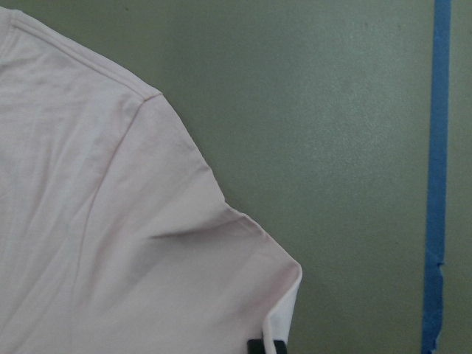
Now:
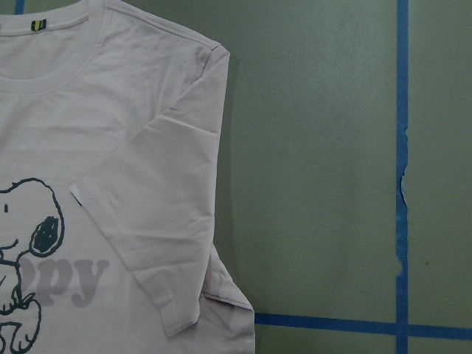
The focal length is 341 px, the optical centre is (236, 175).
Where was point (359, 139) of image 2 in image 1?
[361, 272]
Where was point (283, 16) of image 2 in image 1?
[259, 63]
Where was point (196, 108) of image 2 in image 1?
[108, 185]
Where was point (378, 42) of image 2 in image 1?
[401, 116]
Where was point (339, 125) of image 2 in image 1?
[330, 242]
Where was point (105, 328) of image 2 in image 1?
out of view
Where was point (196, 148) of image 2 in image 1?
[95, 251]
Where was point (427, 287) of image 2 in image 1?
out of view
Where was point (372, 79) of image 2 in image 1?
[387, 173]
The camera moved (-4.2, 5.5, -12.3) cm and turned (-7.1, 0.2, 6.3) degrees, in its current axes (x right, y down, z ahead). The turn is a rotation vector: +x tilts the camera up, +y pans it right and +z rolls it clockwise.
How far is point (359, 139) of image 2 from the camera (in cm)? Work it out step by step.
Match in image 1: (361, 272)
Lens distortion: small
Corrected for the turn = (361, 272) rotated by (7.1, -0.2, -6.3) degrees = (364, 214)
Shift in y = 214 - 139 = 75 px
Pixels from centre = 214 - 175 = 39 px
Depth = (focal length * move down - pixels from centre * move ahead) / shift = (341 * 5.5 - 39 * (-12.3)) / 75 = (1875.5 - (-479.7)) / 75 = 2355.2 / 75 = 31.4 cm
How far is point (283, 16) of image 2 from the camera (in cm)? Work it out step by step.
Match in image 1: (259, 63)
Lens distortion: small
Corrected for the turn = (259, 63) rotated by (7.1, -0.2, -6.3) degrees = (243, 12)
Shift in x = 243 - 283 = -40 px
Pixels from centre = 243 - 236 = 7 px
Depth = (focal length * move right - pixels from centre * move ahead) / shift = (341 * (-4.2) - 7 * (-12.3)) / (-40) = (-1432.2 - (-86.1)) / (-40) = -1346.1 / (-40) = 33.7 cm
